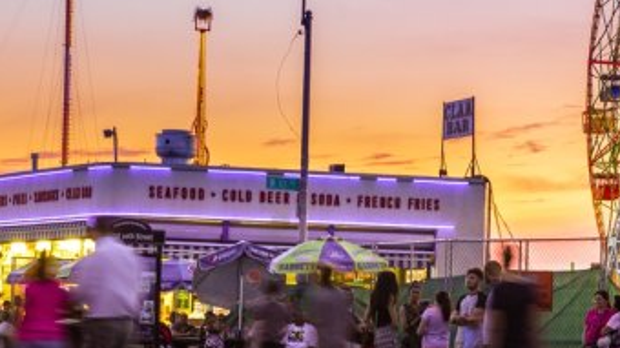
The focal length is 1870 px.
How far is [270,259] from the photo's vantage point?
119ft

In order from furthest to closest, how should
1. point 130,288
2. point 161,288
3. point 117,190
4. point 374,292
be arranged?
1. point 117,190
2. point 161,288
3. point 374,292
4. point 130,288

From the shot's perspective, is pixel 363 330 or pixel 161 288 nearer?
pixel 363 330

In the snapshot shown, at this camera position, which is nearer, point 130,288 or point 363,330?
point 130,288

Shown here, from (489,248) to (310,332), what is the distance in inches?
409

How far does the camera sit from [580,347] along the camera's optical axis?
29.3 m

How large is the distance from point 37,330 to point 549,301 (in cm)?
1615

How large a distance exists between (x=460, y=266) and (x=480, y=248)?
1.69 m

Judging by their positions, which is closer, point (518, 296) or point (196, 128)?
point (518, 296)

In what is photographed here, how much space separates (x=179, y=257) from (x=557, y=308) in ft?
61.7

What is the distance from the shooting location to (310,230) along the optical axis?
49.2 metres

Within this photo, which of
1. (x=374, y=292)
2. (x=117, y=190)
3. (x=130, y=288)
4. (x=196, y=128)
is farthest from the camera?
(x=196, y=128)

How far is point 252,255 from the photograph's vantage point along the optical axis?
3614 cm

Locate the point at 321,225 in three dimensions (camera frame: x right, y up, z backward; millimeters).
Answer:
(310, -1347, -49416)

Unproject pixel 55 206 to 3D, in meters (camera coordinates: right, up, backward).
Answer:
(-6.72, -0.87, -49.13)

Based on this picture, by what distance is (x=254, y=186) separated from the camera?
159 ft

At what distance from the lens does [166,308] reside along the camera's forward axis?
153 ft

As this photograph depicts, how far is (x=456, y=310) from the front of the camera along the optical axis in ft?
87.3

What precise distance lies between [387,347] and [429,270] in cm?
1643

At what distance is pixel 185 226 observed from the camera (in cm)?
4782

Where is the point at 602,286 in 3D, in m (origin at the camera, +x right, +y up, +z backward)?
(4.53, -1.75, -29.25)

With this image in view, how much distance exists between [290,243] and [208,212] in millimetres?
2353

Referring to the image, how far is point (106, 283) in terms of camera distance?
49.5ft
